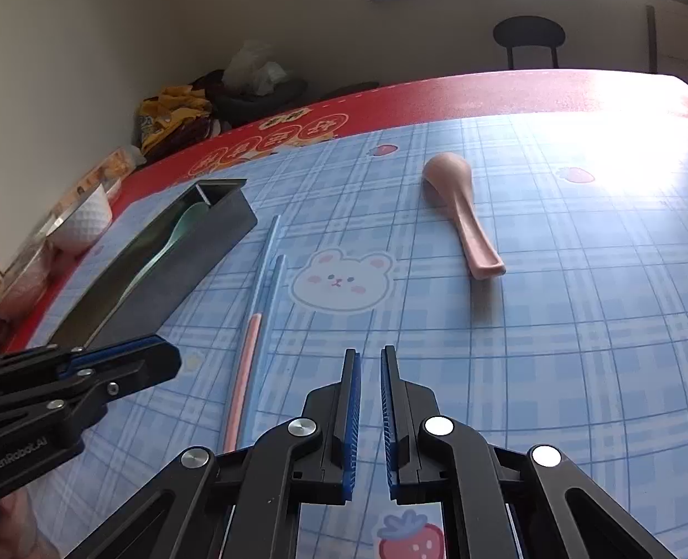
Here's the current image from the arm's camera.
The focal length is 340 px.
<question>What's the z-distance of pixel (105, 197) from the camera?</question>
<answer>approx. 0.500 m</answer>
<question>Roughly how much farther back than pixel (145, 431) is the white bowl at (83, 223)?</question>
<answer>approx. 0.279 m</answer>
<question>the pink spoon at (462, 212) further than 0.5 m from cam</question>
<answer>no</answer>
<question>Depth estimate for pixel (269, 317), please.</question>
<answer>approx. 0.197 m</answer>
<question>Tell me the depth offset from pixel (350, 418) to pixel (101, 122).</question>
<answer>approx. 0.719 m</answer>
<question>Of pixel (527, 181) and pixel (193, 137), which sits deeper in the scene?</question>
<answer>pixel (193, 137)</answer>
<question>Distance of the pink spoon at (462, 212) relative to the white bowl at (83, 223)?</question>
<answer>approx. 0.575 m</answer>
